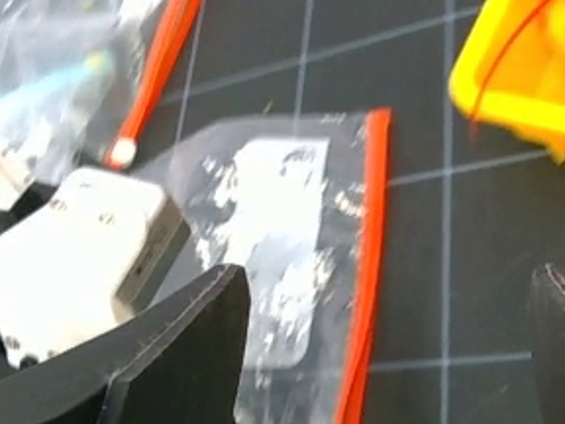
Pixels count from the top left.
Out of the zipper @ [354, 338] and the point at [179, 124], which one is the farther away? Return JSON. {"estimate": "point at [179, 124]"}
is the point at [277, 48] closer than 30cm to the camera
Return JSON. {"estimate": false}
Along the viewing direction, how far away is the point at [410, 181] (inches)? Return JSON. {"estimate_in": 17.1}
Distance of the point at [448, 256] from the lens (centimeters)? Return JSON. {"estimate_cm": 40.3}
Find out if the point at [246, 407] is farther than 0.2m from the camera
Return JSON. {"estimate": true}
